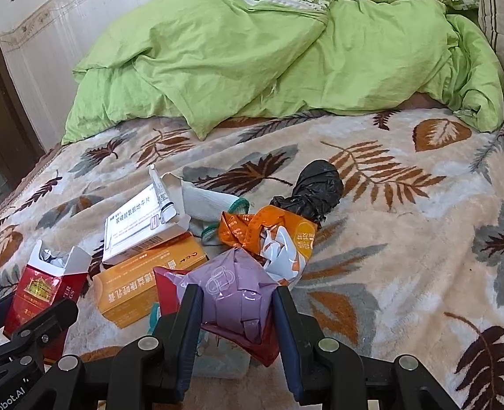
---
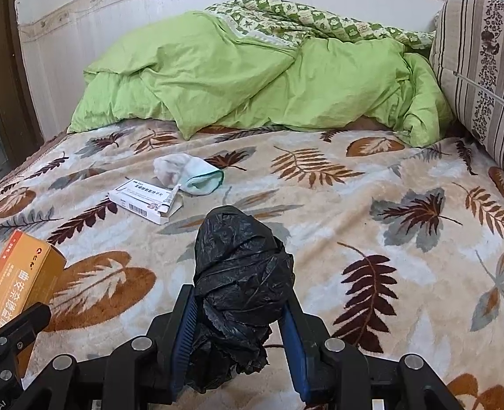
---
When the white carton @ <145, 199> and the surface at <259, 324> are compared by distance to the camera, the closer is the surface at <259, 324>.
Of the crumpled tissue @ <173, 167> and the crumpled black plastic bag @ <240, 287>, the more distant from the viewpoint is the crumpled tissue.
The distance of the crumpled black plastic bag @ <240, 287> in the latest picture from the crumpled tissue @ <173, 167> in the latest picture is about 31.9 centimeters.
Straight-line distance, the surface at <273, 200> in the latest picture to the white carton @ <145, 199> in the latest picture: 17.5 centimeters.
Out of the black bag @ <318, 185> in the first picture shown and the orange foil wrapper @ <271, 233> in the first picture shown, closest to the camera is the orange foil wrapper.
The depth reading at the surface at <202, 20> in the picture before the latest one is 42.8 centimeters.
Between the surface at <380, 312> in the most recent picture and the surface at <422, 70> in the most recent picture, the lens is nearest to the surface at <380, 312> in the most recent picture.
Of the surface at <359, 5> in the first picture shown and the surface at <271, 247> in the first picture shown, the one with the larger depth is the surface at <359, 5> in the first picture shown.
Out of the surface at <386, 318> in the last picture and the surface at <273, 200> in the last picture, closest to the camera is the surface at <386, 318> in the last picture.
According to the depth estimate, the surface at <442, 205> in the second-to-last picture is 23.6 centimeters from the camera.
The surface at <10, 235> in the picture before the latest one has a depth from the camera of 32.2 centimeters.
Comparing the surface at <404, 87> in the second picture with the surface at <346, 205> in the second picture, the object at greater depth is the surface at <404, 87> in the second picture.
